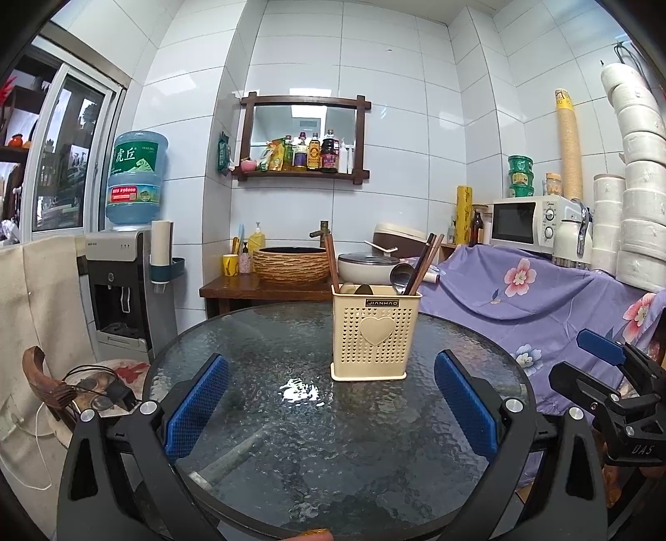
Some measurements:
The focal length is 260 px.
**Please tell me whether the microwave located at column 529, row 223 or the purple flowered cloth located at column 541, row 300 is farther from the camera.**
microwave

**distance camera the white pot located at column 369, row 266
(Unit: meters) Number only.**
1.041

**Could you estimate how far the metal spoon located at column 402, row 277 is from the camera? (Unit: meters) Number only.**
0.437

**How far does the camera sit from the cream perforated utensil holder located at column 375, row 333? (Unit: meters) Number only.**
0.397

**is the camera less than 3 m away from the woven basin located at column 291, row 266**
Yes

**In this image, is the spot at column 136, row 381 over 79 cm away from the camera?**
No

